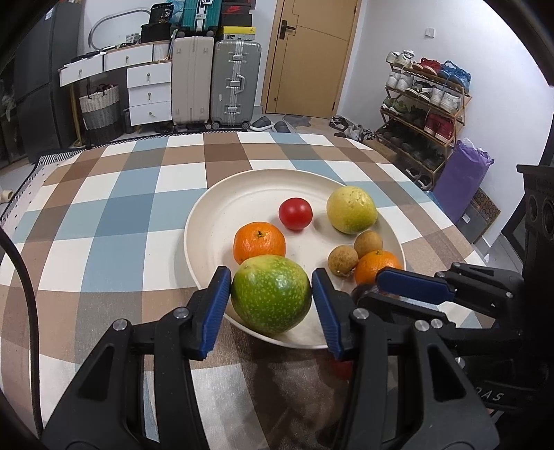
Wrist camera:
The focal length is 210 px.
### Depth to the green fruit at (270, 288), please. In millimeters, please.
107 millimeters.

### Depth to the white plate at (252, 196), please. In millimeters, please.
234 millimeters.

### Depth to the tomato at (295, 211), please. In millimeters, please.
195 millimeters.

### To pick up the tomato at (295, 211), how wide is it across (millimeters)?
31 millimeters.

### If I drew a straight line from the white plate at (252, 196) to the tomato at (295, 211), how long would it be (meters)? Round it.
0.06 meters.

